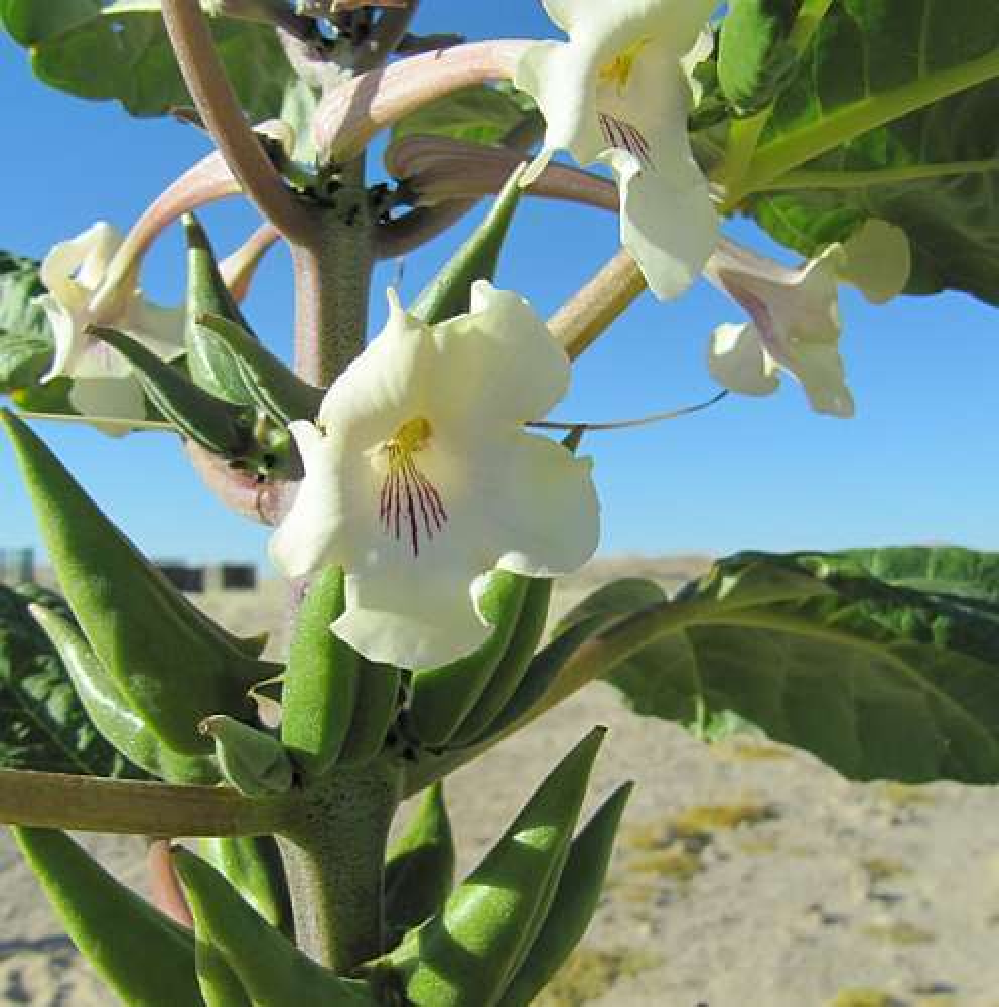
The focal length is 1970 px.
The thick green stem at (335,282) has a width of 10 mm.
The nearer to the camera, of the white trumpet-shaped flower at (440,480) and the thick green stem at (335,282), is the white trumpet-shaped flower.
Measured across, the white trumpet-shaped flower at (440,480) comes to 36 mm.
